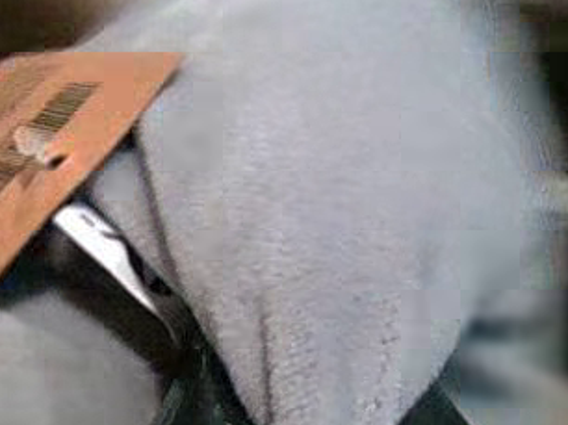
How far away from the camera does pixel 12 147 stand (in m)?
0.124

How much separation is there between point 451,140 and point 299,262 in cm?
4.2

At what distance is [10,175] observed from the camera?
11.8 cm

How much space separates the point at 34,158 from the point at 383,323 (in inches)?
2.69

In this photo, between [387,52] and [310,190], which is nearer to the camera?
[310,190]

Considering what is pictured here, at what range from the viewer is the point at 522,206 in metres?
0.113

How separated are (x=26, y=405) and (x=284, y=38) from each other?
65 millimetres

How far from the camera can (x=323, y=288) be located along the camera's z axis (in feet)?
0.244

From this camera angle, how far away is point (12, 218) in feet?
0.364

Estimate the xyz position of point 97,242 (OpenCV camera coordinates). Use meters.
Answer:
(-0.025, 0.004, 0.101)

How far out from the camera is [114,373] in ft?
0.338

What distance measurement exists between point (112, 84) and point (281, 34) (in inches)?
1.08

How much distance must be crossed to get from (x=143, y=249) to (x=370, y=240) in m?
0.030

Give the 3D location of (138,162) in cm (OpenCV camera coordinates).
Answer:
(-2.0, -0.7, 10.4)

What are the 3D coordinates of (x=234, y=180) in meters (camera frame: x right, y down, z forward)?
(-0.006, -0.003, 0.087)

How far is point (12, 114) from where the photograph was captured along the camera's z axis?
132mm

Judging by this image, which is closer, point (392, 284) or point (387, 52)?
point (392, 284)

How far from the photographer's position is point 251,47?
114 millimetres

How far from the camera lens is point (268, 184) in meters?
0.085

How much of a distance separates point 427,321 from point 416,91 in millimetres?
46
